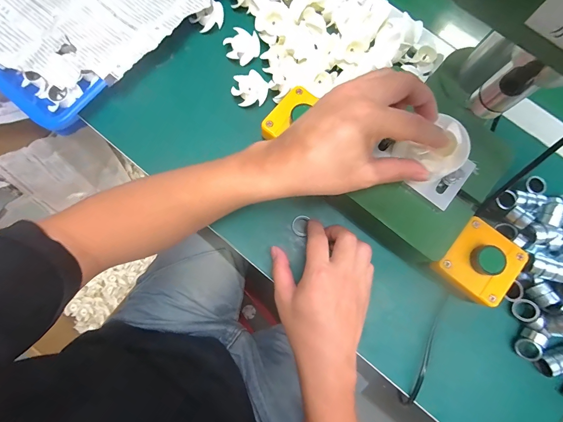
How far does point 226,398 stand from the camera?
1.299ft

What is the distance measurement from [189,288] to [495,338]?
426 mm

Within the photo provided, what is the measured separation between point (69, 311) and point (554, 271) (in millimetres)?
1023

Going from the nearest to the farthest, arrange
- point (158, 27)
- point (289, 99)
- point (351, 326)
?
point (351, 326) → point (289, 99) → point (158, 27)

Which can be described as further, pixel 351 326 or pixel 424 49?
pixel 424 49

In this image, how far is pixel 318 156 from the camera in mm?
219

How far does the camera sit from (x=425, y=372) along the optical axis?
32.4 cm

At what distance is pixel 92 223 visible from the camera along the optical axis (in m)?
0.284

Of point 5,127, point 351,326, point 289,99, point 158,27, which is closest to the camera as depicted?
point 351,326

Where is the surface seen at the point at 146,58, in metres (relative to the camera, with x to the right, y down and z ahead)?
(-0.160, -0.181, 0.357)

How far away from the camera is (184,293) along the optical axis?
19.61 inches

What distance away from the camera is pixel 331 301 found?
275 millimetres

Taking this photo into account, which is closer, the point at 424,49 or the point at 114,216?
the point at 114,216

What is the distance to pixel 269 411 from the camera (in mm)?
435

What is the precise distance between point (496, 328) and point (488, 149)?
0.657ft

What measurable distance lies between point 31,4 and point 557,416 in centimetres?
77.3

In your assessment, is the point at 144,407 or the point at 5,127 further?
the point at 5,127

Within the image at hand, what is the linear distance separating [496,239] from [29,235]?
1.404 feet

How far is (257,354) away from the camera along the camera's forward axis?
0.480 metres

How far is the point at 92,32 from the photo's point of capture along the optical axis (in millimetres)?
364

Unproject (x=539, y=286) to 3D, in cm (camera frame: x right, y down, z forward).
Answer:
(28.2, 8.3, 32.9)

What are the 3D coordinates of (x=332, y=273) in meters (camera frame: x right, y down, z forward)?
(0.048, 0.059, 0.285)

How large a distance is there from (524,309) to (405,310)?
5.27 inches
